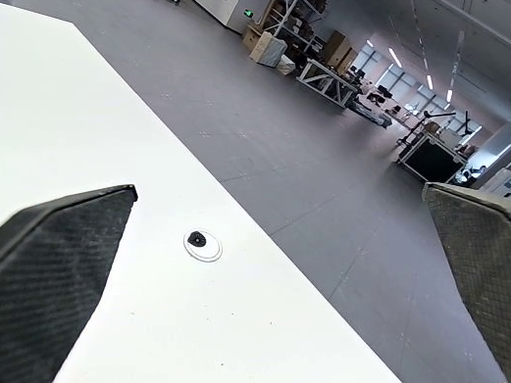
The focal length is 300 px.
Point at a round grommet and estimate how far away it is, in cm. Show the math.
Location: (204, 247)
Edges: (185, 234), (219, 257)
Size in the image = sqrt((219 - 185)^2 + (257 - 234)^2) = 41 px
Real size: about 6.1 cm
Depth = focal length * real size / size in the image = 300 * 6.1 / 41 = 44.6 cm
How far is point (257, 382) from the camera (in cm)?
33.3
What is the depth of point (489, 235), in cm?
7.0
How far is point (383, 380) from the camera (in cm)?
43.6
